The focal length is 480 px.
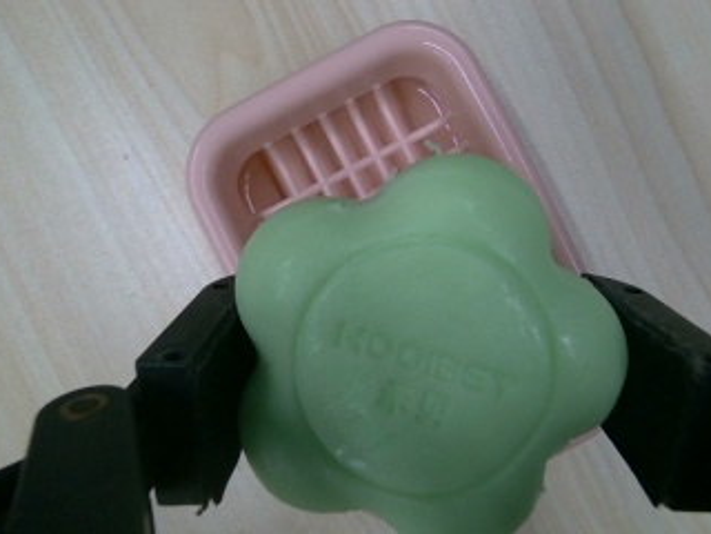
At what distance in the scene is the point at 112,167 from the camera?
0.542 feet

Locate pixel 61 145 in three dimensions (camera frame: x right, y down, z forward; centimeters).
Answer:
(-10.0, -4.1, 16.6)

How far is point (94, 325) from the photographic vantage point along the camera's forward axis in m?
0.167

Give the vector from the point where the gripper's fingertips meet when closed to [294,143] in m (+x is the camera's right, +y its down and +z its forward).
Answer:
(-0.030, -0.042, 0.028)

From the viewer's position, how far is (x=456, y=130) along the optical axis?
134mm

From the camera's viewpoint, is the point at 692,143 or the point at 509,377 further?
the point at 692,143

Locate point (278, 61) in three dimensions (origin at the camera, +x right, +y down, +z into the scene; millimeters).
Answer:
(-25, -68, 160)

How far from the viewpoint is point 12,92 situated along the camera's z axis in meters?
0.167

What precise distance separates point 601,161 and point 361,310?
12.7 cm

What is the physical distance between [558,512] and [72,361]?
0.172 metres

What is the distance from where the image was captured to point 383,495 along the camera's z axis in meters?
0.064

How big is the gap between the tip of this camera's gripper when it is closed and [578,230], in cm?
7.7

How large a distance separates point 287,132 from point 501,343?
0.316 ft

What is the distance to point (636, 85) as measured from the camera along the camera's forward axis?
15.2 centimetres

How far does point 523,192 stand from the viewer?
6.5 cm

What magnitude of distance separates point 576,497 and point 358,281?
141 mm

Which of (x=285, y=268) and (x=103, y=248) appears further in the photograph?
(x=103, y=248)

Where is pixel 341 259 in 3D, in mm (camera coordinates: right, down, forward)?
(-2, -1, 65)

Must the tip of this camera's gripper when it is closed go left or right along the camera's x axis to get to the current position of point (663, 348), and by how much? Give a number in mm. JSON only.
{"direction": "right", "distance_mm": 32}

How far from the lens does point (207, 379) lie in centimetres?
6.5

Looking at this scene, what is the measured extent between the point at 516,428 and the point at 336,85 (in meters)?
0.100

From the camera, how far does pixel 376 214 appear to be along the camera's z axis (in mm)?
67

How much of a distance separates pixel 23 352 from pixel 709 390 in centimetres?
19.3

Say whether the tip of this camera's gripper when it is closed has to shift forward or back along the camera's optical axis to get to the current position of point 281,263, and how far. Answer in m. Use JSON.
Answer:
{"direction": "back", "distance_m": 0.045}

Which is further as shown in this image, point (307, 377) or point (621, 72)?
point (621, 72)
